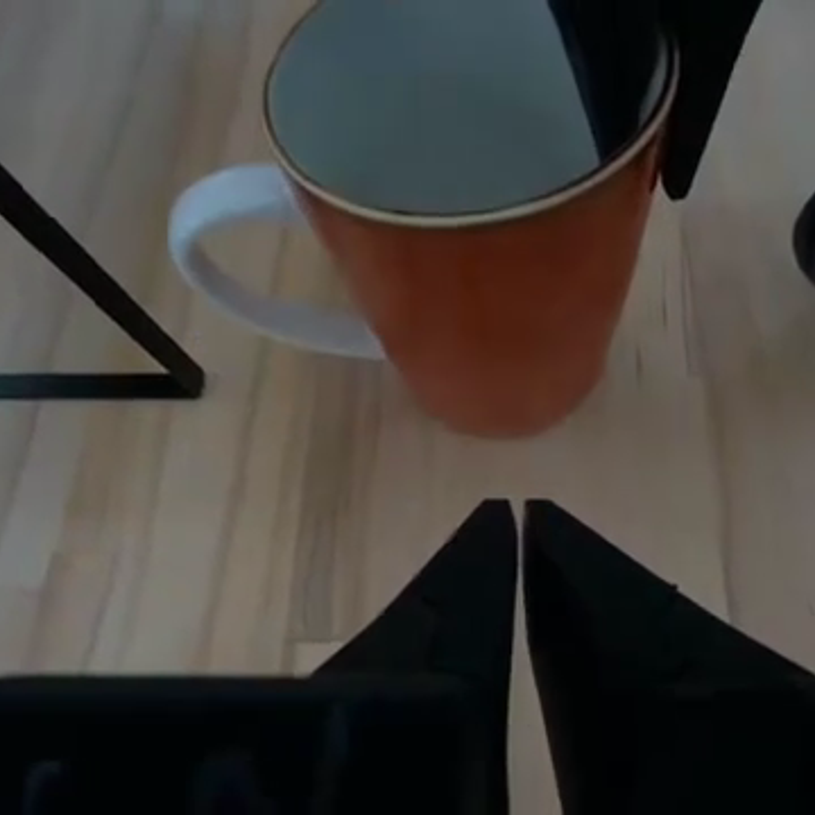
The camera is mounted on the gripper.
[INFO] TCP to the mug at (390,132) along tool axis: 8.7 cm
[INFO] axial distance tip to the handle at (243,193): 8.4 cm
[INFO] TCP correction for the handle at (243,193): left: 6.3 cm, then up: 4.5 cm
[INFO] end effector aim correction toward the mug at (390,132): left: 2.7 cm, then up: 5.9 cm
